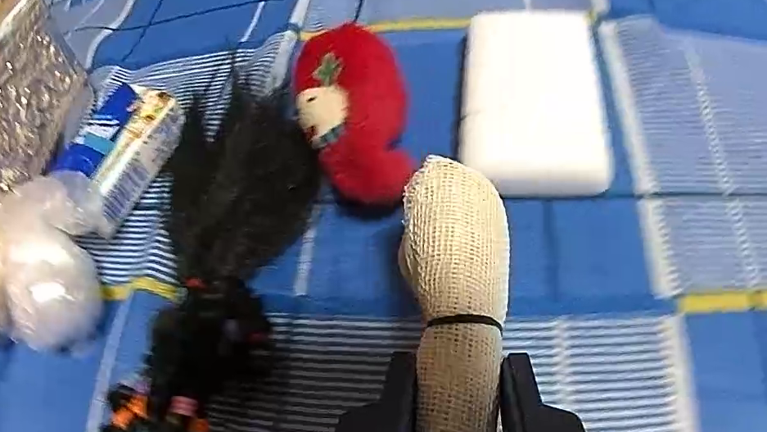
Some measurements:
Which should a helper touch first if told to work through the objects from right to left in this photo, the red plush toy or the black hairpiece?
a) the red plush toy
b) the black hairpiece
a
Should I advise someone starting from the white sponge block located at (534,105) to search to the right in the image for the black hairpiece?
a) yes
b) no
b
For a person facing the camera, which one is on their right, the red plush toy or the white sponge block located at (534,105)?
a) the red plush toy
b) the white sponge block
a
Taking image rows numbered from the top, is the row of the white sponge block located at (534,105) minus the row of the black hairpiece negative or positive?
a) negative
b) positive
a
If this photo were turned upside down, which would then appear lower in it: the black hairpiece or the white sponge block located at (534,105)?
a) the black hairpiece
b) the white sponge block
b
